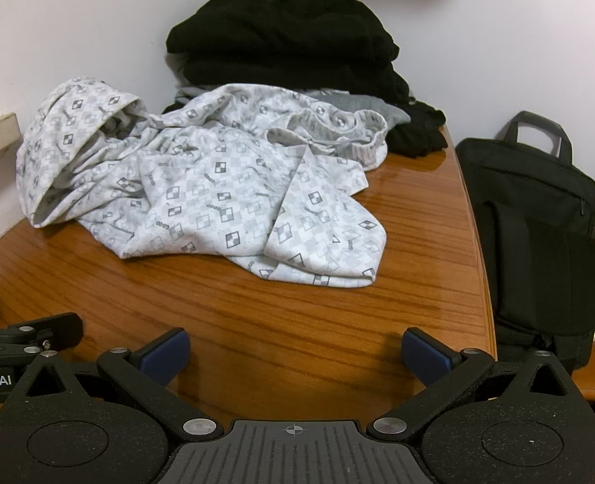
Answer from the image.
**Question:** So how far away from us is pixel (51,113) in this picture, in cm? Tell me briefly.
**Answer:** The camera is separated from pixel (51,113) by 20.7 cm.

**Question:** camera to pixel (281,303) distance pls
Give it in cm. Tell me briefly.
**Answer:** The z-distance from the camera to pixel (281,303) is 18.1 cm.

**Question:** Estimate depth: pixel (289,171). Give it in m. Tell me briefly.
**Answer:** Pixel (289,171) has a depth from the camera of 0.250 m.

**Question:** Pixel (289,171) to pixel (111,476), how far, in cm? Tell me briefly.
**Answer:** The direct distance between pixel (289,171) and pixel (111,476) works out to 23.5 cm.

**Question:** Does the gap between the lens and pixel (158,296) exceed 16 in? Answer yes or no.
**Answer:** no

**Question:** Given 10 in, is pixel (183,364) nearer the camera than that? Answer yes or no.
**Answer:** yes

